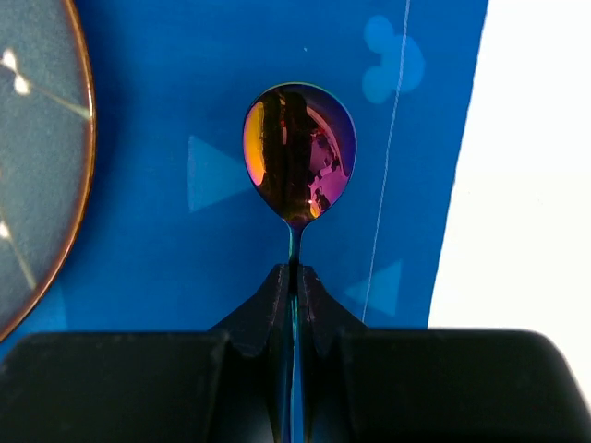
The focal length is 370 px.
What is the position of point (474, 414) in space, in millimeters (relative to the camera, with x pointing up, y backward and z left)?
(-16, -29, -15)

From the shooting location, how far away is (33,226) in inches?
4.81

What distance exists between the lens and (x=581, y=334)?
0.859 feet

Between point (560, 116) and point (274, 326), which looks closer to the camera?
point (274, 326)

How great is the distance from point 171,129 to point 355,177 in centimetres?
8.4

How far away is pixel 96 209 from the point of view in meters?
0.142

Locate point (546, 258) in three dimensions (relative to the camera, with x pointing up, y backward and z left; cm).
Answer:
(-2.5, -23.1, -16.3)

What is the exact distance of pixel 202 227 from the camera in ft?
0.514

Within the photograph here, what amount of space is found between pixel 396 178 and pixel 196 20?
112mm

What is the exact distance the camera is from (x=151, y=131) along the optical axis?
141mm

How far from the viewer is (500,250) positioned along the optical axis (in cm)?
21.7

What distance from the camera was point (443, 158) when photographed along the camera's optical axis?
0.185 m

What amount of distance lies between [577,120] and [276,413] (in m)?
0.241

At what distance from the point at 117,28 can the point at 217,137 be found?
0.052 metres

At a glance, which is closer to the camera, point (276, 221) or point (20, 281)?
point (20, 281)

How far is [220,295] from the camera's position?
167 mm

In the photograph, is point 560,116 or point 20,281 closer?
point 20,281
